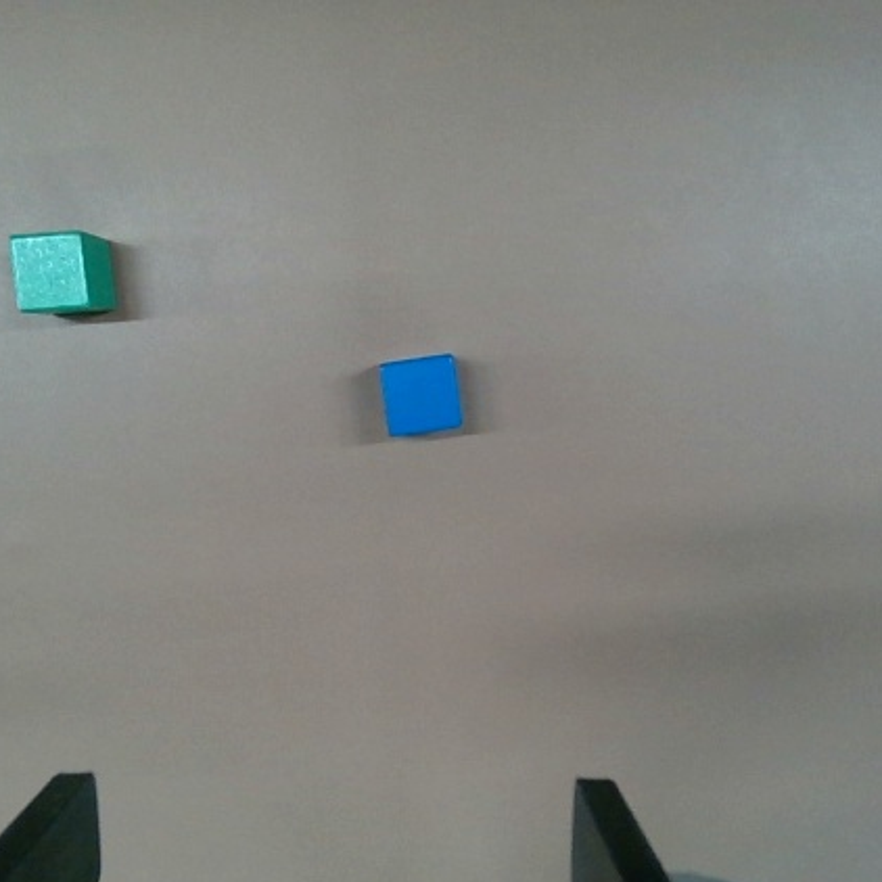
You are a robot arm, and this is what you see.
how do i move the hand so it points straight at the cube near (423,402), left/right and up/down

Approximately 3 centimetres right and 8 centimetres up.

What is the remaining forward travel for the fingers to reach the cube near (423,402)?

Roughly 39 centimetres ahead of the tips.

